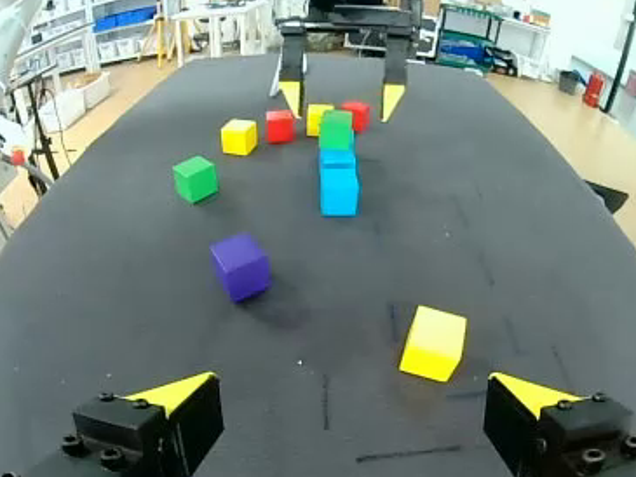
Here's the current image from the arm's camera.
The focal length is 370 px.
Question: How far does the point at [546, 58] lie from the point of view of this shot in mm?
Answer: 3750 millimeters

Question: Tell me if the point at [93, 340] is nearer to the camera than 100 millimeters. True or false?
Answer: False

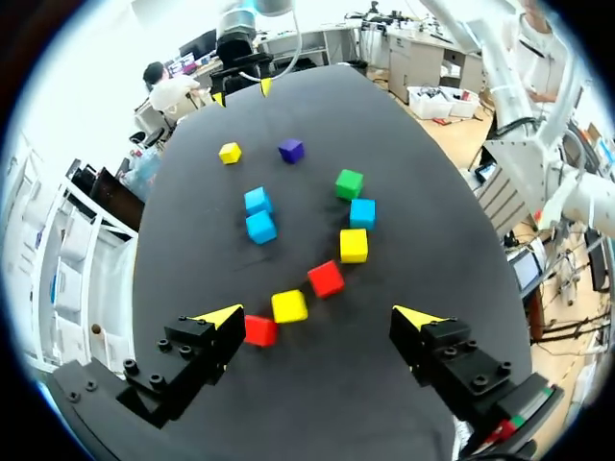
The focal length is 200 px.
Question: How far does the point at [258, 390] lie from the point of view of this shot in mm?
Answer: 192 millimeters

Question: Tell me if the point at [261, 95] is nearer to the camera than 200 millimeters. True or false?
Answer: False

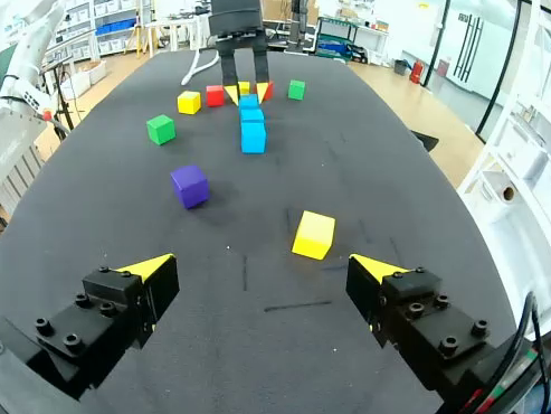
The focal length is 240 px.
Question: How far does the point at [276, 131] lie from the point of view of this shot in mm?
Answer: 352 millimeters

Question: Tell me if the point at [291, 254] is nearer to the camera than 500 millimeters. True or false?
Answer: True

